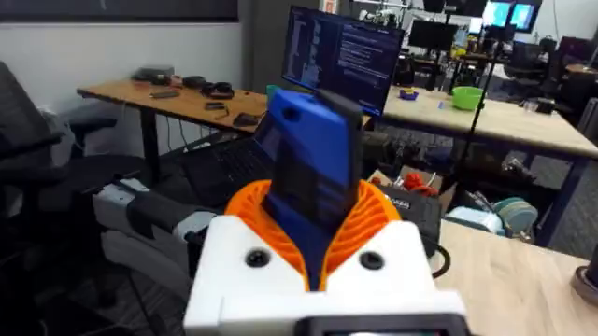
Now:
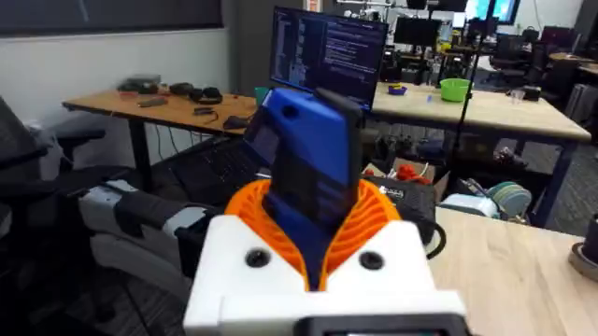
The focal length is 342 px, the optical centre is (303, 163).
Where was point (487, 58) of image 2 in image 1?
[501, 66]
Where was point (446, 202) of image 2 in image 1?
[451, 214]
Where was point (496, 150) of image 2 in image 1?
[505, 162]
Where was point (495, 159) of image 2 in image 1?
[503, 170]
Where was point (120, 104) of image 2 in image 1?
[133, 93]
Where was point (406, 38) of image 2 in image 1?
[421, 41]
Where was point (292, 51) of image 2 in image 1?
[306, 52]
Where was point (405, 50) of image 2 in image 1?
[419, 54]
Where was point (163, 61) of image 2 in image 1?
[177, 52]
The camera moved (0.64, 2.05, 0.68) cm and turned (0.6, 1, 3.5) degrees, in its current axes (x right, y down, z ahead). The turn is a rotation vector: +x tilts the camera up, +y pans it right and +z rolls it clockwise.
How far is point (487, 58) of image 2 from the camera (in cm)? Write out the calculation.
In image 1: (501, 66)
Lens distortion: small
With the camera's turn undone = (501, 66) rotated by (-0.6, -1, -3.5) degrees = (486, 59)
Disparity in x = 486 - 487 = -1 px, too small to triangulate
Depth by eye ≈ 610.0 cm
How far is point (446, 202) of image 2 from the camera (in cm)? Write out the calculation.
In image 1: (451, 214)
Lens distortion: small
With the camera's turn undone = (451, 214) rotated by (-0.6, -1, -3.5) degrees = (447, 208)
Disparity in y = 208 - 202 = 6 px, too small to triangulate
Depth by eye ≈ 92.3 cm
